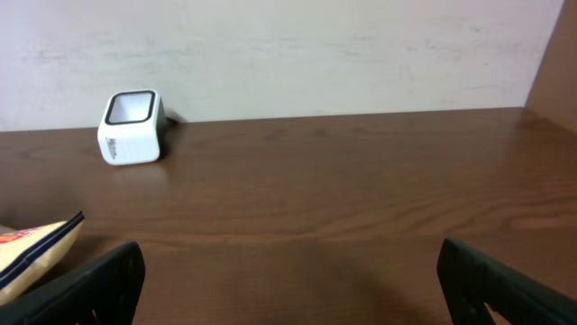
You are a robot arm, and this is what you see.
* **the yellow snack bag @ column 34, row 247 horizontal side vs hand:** left
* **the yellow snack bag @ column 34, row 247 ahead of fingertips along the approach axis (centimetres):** 12.3
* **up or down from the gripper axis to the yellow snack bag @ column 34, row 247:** down
